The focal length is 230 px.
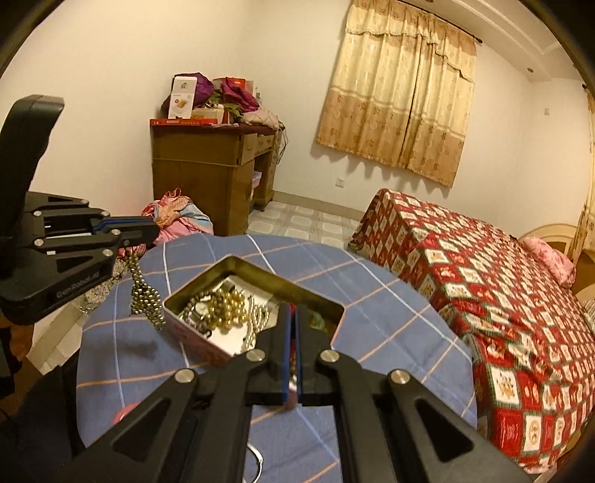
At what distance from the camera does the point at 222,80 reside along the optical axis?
1265mm

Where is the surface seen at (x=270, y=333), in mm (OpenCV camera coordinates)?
(-9, 35, 96)

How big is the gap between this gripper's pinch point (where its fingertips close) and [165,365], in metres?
0.20

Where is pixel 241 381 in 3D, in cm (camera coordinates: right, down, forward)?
(-1.6, 4.2, 6.4)

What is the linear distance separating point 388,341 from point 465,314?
10.49 inches

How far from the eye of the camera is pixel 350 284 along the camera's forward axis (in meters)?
0.41

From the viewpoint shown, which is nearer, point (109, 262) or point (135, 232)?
point (109, 262)

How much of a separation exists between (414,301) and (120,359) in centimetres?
49.0

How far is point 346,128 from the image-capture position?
73.75 inches

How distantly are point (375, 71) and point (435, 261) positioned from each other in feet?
6.51

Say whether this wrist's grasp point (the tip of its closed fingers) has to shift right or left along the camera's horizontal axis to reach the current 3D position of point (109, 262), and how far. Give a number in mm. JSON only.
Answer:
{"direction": "left", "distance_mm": 110}

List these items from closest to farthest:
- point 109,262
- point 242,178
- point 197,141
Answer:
point 109,262, point 197,141, point 242,178

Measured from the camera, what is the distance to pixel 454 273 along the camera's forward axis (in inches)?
21.25

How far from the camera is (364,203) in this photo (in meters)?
2.30

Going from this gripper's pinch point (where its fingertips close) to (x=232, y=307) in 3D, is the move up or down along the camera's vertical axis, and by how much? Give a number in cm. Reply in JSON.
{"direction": "down", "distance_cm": 3.6}

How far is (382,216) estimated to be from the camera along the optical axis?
125.2 cm

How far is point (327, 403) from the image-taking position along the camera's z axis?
0.07 m

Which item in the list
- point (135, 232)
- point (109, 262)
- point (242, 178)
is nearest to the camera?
point (109, 262)

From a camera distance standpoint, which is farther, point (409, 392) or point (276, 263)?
point (276, 263)

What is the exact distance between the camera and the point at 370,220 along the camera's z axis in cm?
150.7

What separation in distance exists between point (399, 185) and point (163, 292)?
238.3cm

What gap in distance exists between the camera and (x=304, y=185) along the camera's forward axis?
91.31 inches

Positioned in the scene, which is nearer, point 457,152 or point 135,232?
point 135,232

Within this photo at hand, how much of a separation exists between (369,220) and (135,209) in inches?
60.85

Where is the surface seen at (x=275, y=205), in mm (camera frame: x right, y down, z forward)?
(-160, -497, 2322)

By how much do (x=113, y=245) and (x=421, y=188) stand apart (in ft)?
8.43

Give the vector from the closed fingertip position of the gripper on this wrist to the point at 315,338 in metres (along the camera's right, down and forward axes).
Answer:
(0.009, 0.000, -0.037)
